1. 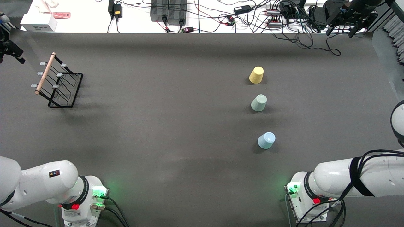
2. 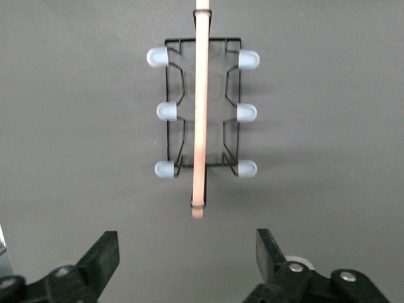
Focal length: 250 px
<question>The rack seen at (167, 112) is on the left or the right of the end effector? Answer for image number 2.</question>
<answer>left</answer>
